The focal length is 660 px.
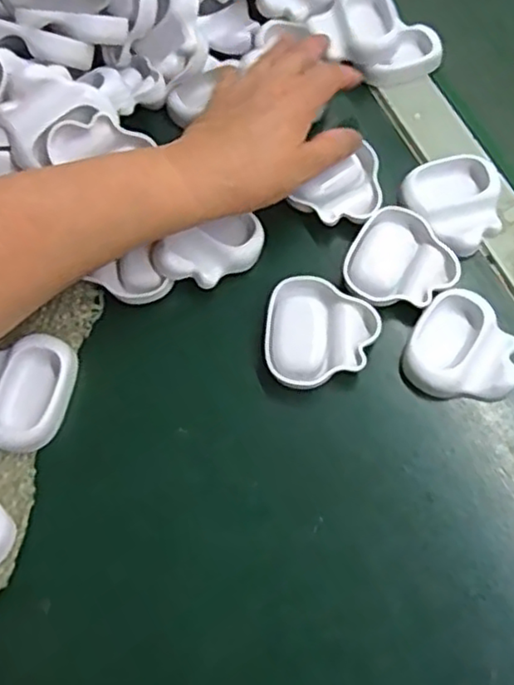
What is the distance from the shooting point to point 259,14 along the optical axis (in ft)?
1.477

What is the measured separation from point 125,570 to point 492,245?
273mm

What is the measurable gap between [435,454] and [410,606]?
74 mm

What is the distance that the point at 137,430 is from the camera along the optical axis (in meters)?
0.375

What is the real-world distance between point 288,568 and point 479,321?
0.542ft

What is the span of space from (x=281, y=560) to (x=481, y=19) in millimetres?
406

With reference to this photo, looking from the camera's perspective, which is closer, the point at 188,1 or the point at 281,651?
the point at 281,651

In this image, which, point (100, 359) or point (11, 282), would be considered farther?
point (100, 359)

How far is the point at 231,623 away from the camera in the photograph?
340 mm

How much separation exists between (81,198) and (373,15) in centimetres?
25.6

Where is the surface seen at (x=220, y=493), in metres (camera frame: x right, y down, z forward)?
(-0.018, 0.077, 0.359)

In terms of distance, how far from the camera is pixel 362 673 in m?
0.326

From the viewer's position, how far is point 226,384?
37.9cm

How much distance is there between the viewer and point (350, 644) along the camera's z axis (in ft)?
1.086

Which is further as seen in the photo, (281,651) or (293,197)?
(293,197)

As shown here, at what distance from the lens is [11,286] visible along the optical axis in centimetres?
33.3

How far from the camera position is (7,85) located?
35.6 cm

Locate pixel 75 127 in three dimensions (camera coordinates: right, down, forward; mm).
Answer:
(-103, -124, 371)

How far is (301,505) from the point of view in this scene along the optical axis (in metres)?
0.351

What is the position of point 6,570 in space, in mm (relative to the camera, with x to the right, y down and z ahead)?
(-121, 108, 347)

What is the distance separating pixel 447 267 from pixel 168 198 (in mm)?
167
